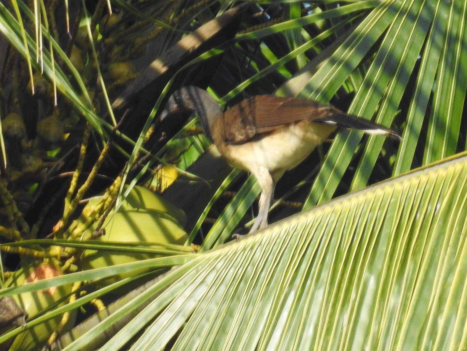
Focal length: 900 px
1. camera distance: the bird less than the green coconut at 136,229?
no
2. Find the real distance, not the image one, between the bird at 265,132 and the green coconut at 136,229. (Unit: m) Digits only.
0.43
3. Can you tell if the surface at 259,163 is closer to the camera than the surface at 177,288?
no
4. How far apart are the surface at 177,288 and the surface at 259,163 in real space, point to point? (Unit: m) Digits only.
0.54
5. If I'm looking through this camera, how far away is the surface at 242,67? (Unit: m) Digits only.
1.98
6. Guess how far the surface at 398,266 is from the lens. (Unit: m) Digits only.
1.15
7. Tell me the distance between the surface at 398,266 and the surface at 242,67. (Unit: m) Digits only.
0.92
